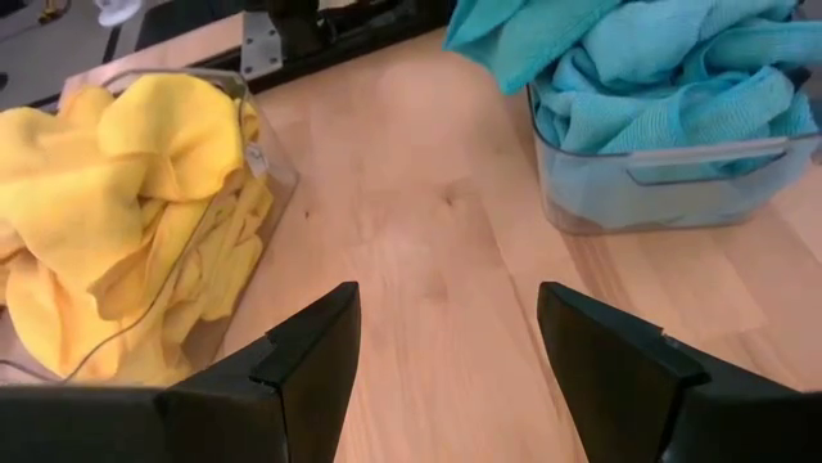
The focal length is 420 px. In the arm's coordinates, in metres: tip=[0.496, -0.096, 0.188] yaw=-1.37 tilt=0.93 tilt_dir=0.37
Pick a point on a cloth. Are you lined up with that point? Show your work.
Cloth: pixel (132, 194)
Going straight down, the gripper lands at: (498, 419)
Gap right in the image ≈ -0.206 m
Gap up in the image ≈ 0.120 m
Image right, in the arm's axes = (cos(yaw), sin(yaw)) = (cos(-1.37), sin(-1.37)) = (0.199, -0.980)
Image up, in the arm's axes = (-sin(yaw), cos(yaw)) = (0.980, 0.199)
Move = gap right × image right + gap up × image up = -0.206 × (0.199, -0.980) + 0.120 × (0.980, 0.199) = (0.077, 0.226) m
Target = tip + move = (0.496, -0.096) + (0.077, 0.226) = (0.573, 0.130) m
Length of the move = √(0.077² + 0.226²) = 0.239 m
Lined up (within 0.02 m)? 0.239 ≥ 0.02, so no
